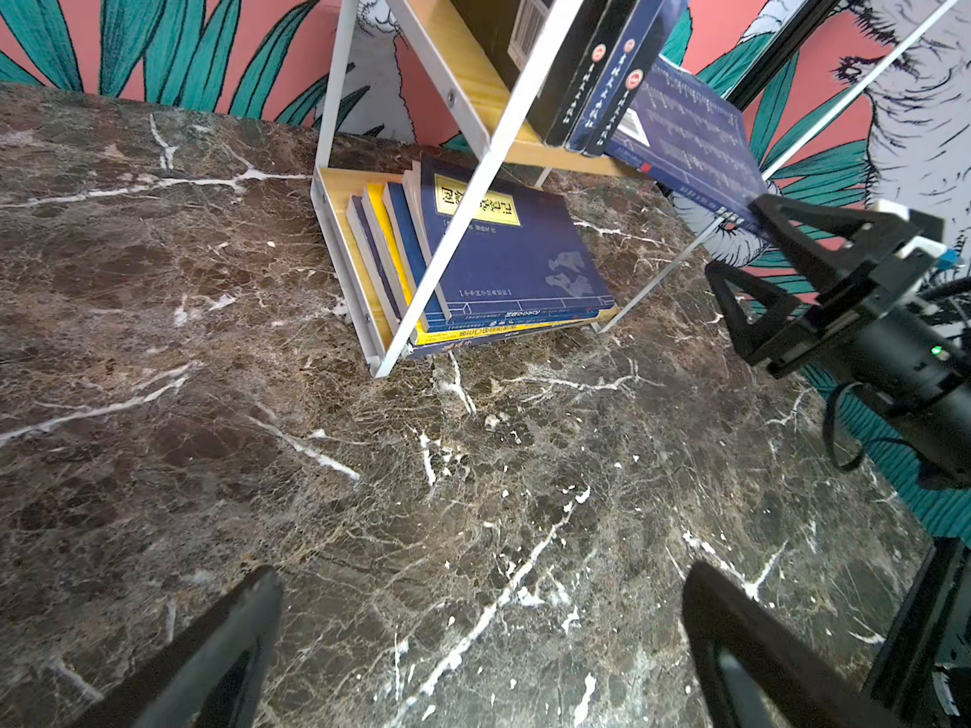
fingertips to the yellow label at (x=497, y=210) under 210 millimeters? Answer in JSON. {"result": false}
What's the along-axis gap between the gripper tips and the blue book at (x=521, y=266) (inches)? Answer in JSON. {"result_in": 11.4}
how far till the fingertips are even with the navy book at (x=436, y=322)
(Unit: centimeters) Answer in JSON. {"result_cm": 21.4}
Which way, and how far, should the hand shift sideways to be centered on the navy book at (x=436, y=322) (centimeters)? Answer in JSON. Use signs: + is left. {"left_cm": 2.7}
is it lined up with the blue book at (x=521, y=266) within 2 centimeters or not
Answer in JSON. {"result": false}
